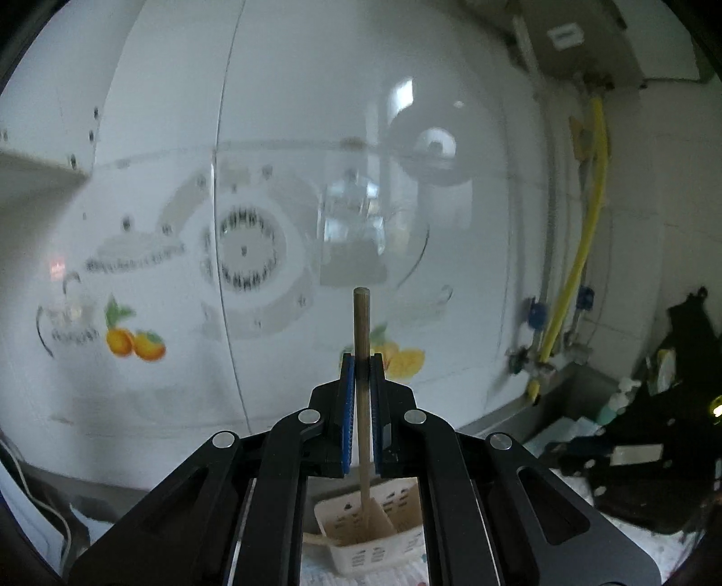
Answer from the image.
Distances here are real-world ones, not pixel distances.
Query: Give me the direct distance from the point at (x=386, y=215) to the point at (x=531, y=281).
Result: 256 mm or so.
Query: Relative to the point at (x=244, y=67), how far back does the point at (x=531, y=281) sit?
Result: My estimate is 190 mm.
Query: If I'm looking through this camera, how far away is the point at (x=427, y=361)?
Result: Roughly 306 mm.
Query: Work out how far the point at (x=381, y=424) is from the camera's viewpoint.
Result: I'd say 77 mm.
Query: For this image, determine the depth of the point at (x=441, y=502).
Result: Depth: 46 mm.
